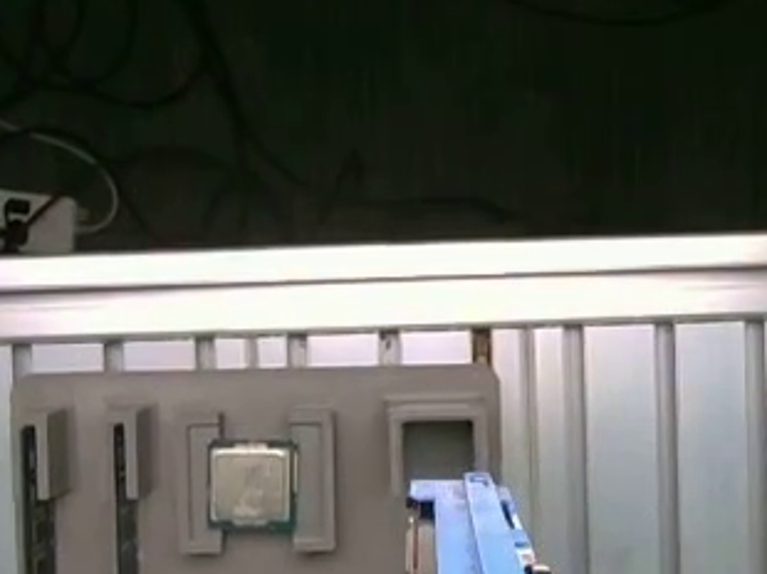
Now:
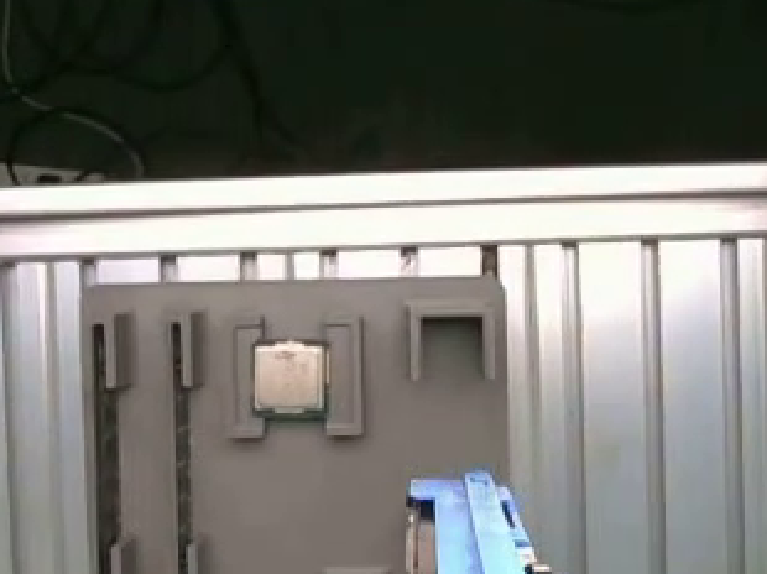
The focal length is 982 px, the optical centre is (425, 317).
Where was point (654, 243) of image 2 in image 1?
[669, 325]
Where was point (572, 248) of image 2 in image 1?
[576, 331]
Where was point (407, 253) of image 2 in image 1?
[386, 337]
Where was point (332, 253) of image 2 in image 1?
[302, 337]
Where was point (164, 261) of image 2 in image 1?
[109, 345]
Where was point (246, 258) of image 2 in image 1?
[202, 343]
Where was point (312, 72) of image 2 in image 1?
[296, 92]
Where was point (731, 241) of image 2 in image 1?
[757, 322]
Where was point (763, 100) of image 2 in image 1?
out of view
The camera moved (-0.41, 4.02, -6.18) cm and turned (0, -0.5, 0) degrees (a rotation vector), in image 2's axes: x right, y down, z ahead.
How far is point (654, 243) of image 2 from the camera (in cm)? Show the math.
Same point in image 1: (669, 325)
Lens distortion: small
With the camera's turn undone = (669, 325) rotated by (0, 0.5, 0) degrees = (678, 325)
Shift in y = 325 − 243 = 82 px
Pixels from centre = 325 − 317 = 8 px
Depth = (focal length × move down − pixels from centre × move ahead) / shift = (982 × 4.02 − 8 × (-6.18)) / 82 = (3947.64 − (-49.44)) / 82 = 3997.08 / 82 = 48.7 cm
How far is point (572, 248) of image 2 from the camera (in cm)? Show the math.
Same point in image 1: (576, 331)
Lens distortion: small
With the camera's turn undone = (576, 331) rotated by (0, 0.5, 0) degrees = (585, 331)
Shift in y = 331 − 248 = 83 px
Pixels from centre = 331 − 317 = 14 px
Depth = (focal length × move down − pixels from centre × move ahead) / shift = (982 × 4.02 − 14 × (-6.18)) / 83 = (3947.64 − (-86.52)) / 83 = 4034.16 / 83 = 48.6 cm
